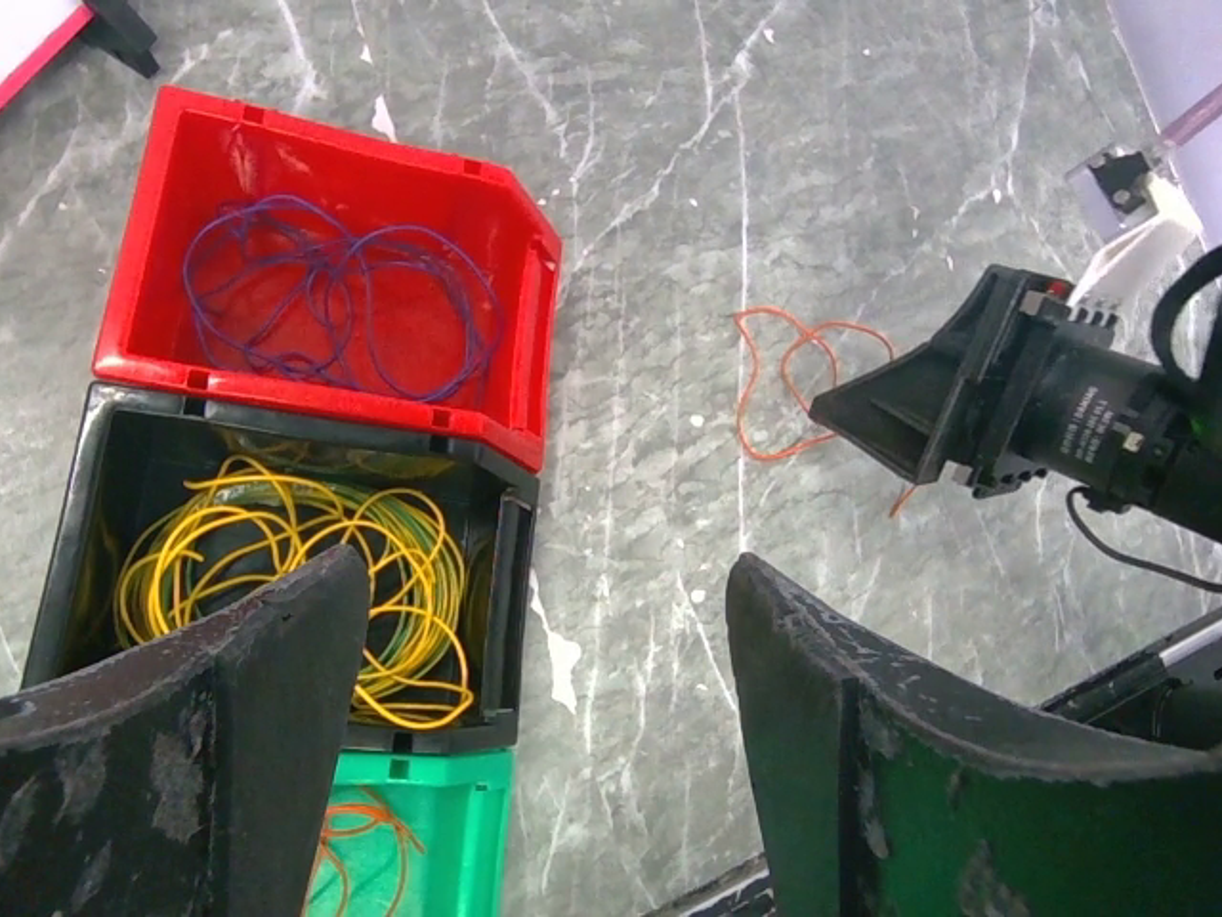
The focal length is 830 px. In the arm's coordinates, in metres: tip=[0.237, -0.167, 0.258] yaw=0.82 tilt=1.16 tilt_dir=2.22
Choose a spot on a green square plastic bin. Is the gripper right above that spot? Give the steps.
Green square plastic bin: pixel (459, 874)
Going straight down, the gripper lands at: (371, 620)
Error right in the image ≈ 0.039 m
Error up in the image ≈ -0.103 m
Image right, in the arm's axes = (cos(yaw), sin(yaw)) = (cos(0.82), sin(0.82)) = (0.682, 0.731)
Image up, in the arm's axes = (-sin(yaw), cos(yaw)) = (-0.731, 0.682)
Move = error right × image right + error up × image up = 0.039 × (0.682, 0.731) + (-0.103) × (-0.731, 0.682) = (0.102, -0.042) m
Goal = tip + move = (0.237, -0.167) + (0.102, -0.042) = (0.339, -0.209) m
Length of the move = √(0.102² + (-0.042)²) = 0.110 m
Lined up (within 0.02 m)? 0.110 ≥ 0.02, so no
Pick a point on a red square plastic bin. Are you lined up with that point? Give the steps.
Red square plastic bin: pixel (233, 153)
Going straight down, the gripper lands at: (371, 620)
Error right in the image ≈ -0.076 m
Error up in the image ≈ 0.181 m
Image right, in the arm's axes = (cos(yaw), sin(yaw)) = (cos(0.82), sin(0.82)) = (0.682, 0.731)
Image up, in the arm's axes = (-sin(yaw), cos(yaw)) = (-0.731, 0.682)
Move = error right × image right + error up × image up = -0.076 × (0.682, 0.731) + 0.181 × (-0.731, 0.682) = (-0.184, 0.068) m
Goal = tip + move = (0.237, -0.167) + (-0.184, 0.068) = (0.053, -0.099) m
Length of the move = √((-0.184)² + 0.068²) = 0.196 m
Lined up (within 0.02 m)? 0.196 ≥ 0.02, so no
